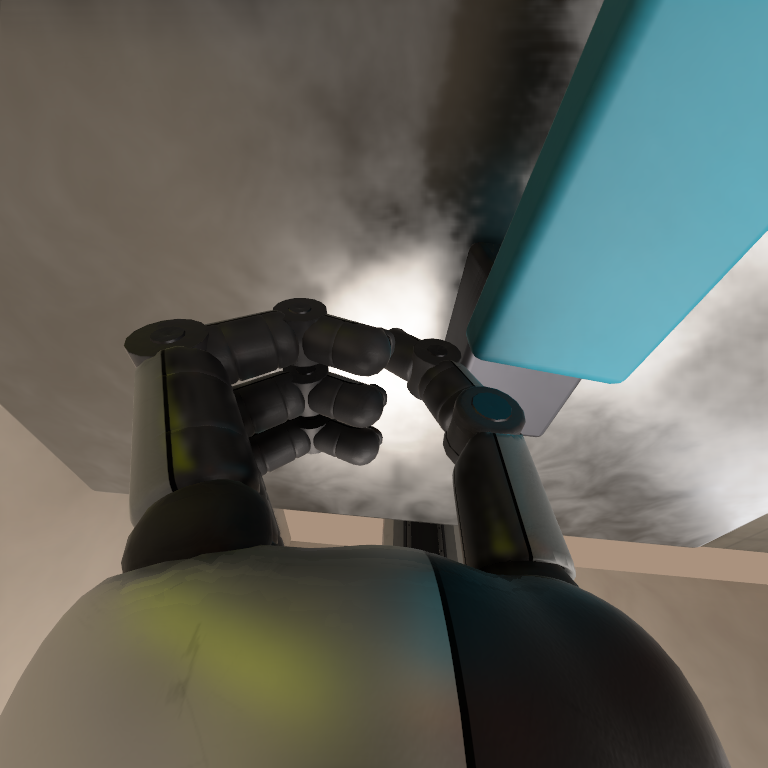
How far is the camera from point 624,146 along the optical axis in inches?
2.69

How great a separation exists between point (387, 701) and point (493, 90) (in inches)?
7.21

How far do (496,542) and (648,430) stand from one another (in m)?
0.273

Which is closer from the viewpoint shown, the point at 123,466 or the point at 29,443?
the point at 123,466

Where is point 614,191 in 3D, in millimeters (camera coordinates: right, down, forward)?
(59, -49, 74)

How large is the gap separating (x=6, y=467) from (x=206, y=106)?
2.461 ft

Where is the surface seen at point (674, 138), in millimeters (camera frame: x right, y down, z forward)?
(67, -57, 67)

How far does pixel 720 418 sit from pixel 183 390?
14.11 inches

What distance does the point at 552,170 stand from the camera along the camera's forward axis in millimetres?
75

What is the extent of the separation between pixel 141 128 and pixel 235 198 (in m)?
0.045

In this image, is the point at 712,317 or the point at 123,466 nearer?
the point at 712,317

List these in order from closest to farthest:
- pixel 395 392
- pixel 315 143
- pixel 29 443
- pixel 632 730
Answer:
pixel 632 730 → pixel 315 143 → pixel 395 392 → pixel 29 443

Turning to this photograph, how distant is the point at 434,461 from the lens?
0.955 ft

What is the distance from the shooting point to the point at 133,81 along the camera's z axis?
0.410ft

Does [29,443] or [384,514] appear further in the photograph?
[29,443]

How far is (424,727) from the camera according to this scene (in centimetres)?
2.2

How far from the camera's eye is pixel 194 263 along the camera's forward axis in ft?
0.573

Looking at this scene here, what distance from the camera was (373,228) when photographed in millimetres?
157

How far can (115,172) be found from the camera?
0.147m

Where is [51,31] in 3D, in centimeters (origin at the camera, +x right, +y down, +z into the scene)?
(-13.4, -14.2, 11.7)

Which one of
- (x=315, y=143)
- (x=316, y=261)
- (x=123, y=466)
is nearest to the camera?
(x=315, y=143)

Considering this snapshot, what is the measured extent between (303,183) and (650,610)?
3.951 metres

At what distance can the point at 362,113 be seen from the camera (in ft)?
0.420
